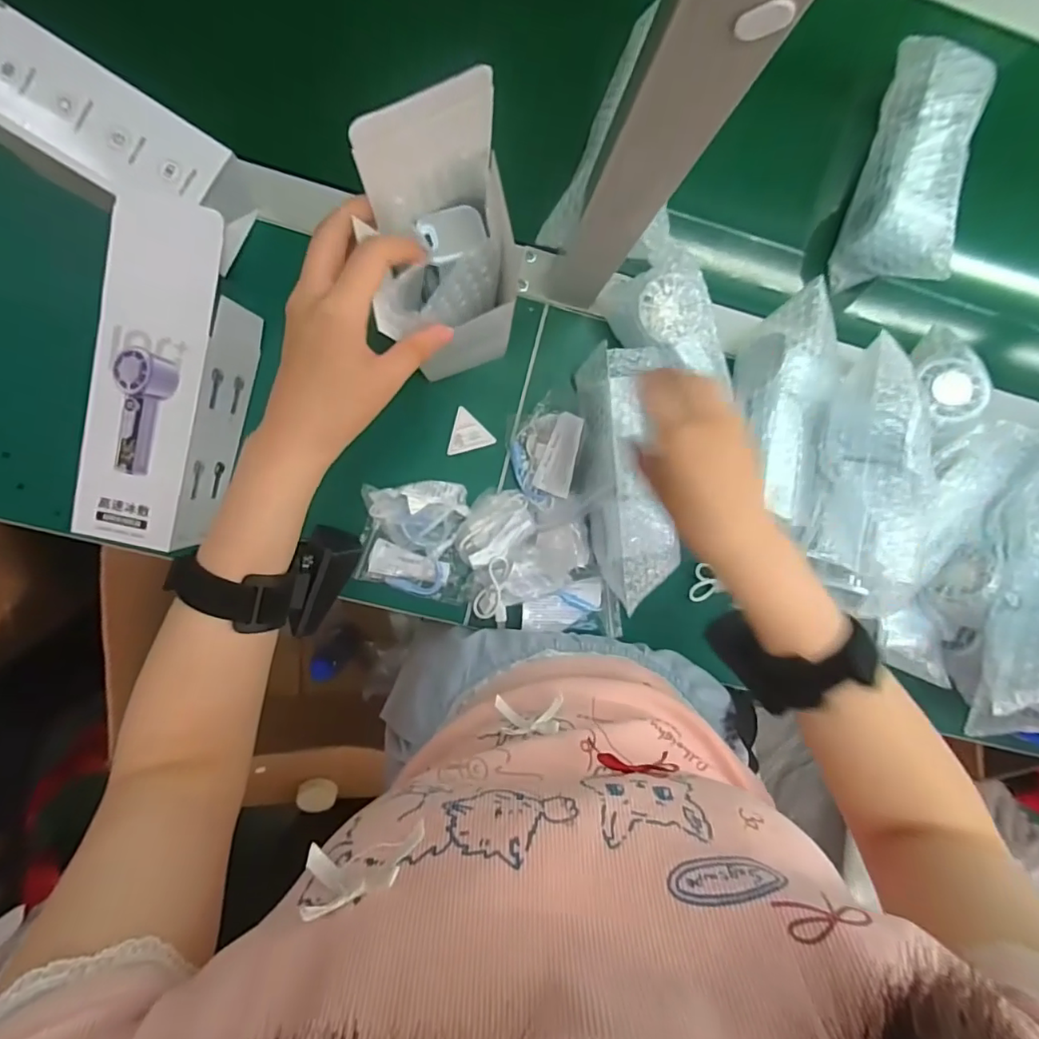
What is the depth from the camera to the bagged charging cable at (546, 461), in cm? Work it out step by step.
Opposite edges: (546, 410), (546, 501)
Real size across the view ~ 7.9 cm
Size in pixels = 501 - 410 = 91 px
Focal length ~ 550 px
Distance = focal length * real size / size in pixels = 550 * 7.9 / 91 = 47.7 cm
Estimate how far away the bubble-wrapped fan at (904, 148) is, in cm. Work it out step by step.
Opposite edges: (920, 35), (834, 295)
Real size across the view ~ 22.8 cm
Size in pixels = sqrt((920 - 834)**2 + (295 - 35)**2) = 274 px
Distance = focal length * real size / size in pixels = 550 * 22.8 / 274 = 45.8 cm
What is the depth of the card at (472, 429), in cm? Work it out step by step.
Opposite edges: (449, 440), (496, 440)
Real size across the view ~ 4.3 cm
Size in pixels = 496 - 449 = 47 px
Distance = focal length * real size / size in pixels = 550 * 4.3 / 47 = 50.3 cm
